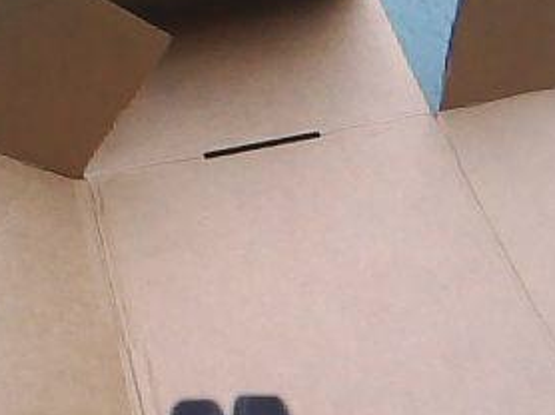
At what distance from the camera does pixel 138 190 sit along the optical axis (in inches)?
17.49

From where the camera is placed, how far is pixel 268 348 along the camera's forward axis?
39.4 cm

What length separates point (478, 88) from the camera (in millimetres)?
482

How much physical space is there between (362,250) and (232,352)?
0.250ft

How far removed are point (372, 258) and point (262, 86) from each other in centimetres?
11.6

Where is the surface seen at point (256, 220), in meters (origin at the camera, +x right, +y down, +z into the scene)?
(-0.009, 0.006, 0.435)

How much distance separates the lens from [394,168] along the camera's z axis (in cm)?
46.0

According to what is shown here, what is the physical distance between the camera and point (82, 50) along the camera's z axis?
401mm

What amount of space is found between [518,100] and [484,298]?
0.402 ft

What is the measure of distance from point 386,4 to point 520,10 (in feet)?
0.41

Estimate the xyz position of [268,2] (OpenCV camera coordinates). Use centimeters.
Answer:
(-0.5, -11.0, 53.2)

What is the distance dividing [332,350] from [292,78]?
0.16 metres

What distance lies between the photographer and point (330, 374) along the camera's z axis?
0.39 meters

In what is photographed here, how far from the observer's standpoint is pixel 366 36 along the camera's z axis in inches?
20.45

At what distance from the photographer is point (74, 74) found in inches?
16.03

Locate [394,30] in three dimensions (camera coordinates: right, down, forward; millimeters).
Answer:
(61, -93, 524)

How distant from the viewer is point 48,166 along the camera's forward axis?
436 millimetres

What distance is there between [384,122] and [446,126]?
0.096ft
